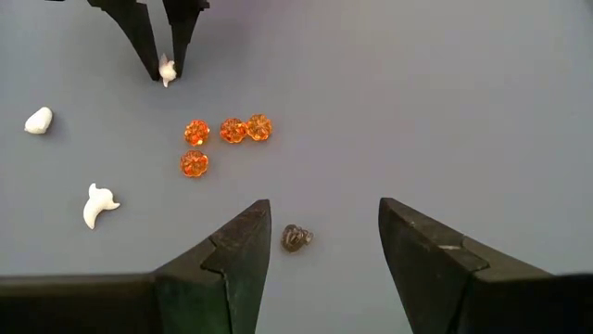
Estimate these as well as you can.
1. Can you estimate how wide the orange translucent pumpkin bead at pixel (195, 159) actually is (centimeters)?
approx. 2.2 centimeters
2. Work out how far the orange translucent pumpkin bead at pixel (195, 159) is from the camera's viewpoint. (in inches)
approx. 10.0 inches
